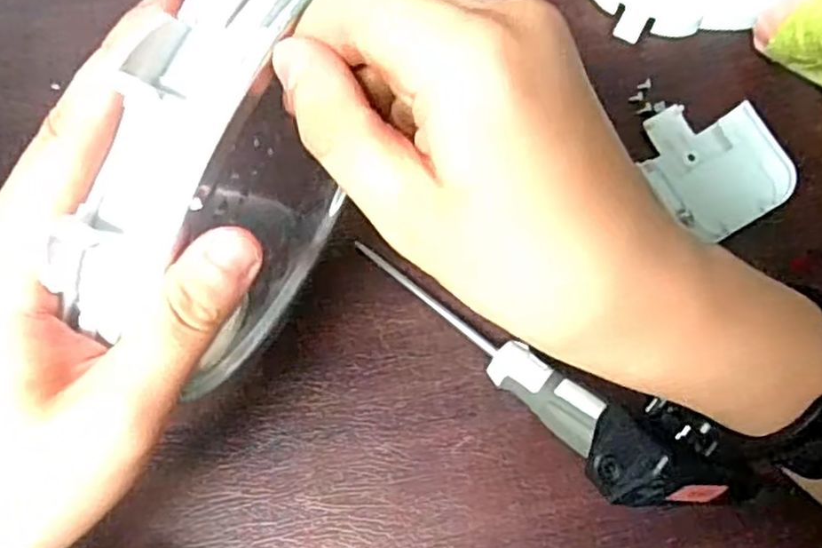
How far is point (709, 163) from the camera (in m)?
0.393
